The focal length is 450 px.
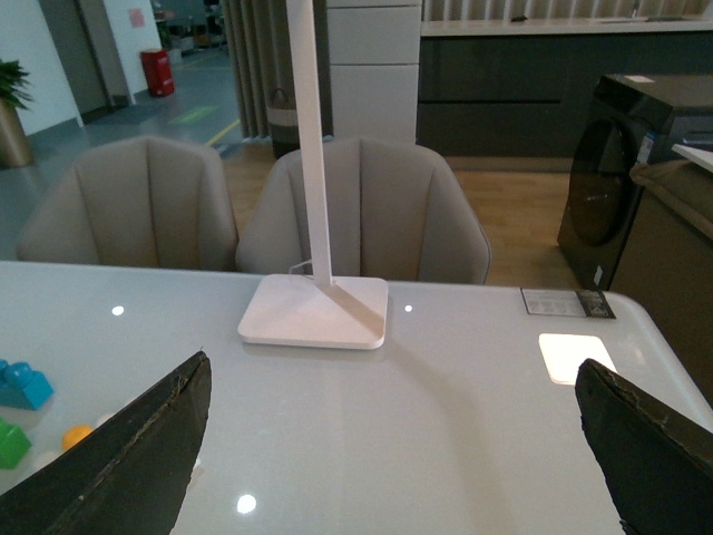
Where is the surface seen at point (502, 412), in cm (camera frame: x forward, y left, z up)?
(55.7, -18.4, -17.7)

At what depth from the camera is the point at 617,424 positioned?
8.5 centimetres

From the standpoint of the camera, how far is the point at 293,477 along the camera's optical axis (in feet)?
1.610

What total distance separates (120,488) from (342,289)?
2.255ft

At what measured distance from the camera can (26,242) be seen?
0.925 meters

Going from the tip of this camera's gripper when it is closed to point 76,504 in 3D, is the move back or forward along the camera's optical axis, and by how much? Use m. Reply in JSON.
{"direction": "back", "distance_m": 0.041}

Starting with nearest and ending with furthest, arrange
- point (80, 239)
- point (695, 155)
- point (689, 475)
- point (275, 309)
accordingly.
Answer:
point (689, 475) → point (275, 309) → point (80, 239) → point (695, 155)

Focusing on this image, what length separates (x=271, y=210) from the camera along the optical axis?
2.981 feet

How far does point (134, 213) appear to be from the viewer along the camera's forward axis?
1030 millimetres

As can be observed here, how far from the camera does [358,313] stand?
0.699 metres

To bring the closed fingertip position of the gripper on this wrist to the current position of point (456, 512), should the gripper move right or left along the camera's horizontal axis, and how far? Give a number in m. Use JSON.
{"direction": "right", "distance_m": 0.095}

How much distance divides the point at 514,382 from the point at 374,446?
0.703ft

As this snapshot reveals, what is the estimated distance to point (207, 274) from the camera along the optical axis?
83.8 centimetres

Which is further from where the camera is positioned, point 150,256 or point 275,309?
point 150,256

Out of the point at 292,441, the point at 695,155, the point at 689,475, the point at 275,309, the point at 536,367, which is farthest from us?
the point at 695,155

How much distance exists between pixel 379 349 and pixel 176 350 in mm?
304

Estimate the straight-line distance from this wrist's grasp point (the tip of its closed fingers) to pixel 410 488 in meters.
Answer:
0.436

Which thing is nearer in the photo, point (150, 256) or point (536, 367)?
point (536, 367)

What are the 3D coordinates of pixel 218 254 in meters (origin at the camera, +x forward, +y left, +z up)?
(0.970, 0.301, 0.040)

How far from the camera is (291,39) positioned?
0.561 meters

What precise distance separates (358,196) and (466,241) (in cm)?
25.9

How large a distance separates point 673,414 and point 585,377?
1.9cm

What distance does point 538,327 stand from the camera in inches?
27.23

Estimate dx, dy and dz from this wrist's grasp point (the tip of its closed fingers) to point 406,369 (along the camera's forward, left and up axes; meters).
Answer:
(0.524, -0.061, -0.113)

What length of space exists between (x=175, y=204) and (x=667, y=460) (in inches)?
42.01

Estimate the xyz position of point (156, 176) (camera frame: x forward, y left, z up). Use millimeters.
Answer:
(1014, 460, 221)
